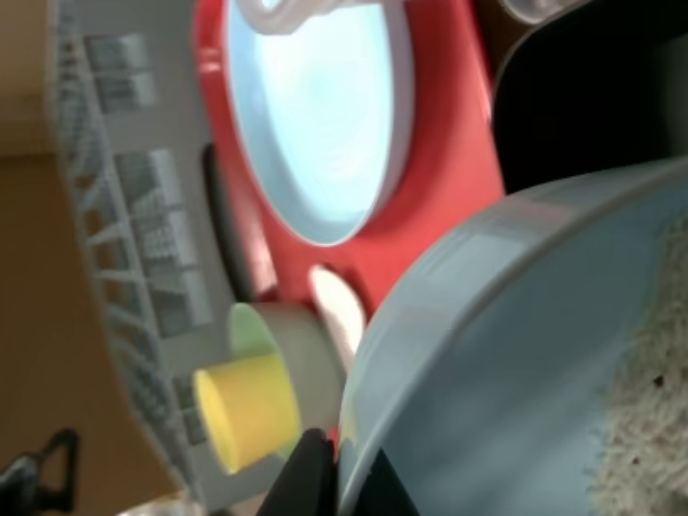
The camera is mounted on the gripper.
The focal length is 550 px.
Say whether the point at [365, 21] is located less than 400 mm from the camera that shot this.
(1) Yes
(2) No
(1) Yes
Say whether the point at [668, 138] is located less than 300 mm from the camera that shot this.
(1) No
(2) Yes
(2) Yes
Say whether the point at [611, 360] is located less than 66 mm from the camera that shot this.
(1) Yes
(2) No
(2) No
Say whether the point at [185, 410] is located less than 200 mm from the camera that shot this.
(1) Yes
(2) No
(2) No
